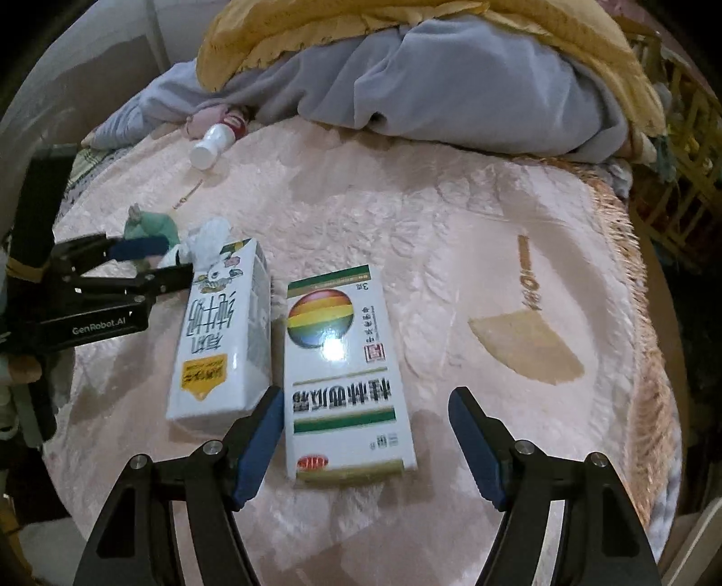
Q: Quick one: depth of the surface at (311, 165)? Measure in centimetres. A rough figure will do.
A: ~26 cm
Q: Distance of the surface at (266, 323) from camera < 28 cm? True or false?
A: true
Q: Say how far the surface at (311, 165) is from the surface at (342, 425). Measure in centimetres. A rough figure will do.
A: ~26 cm
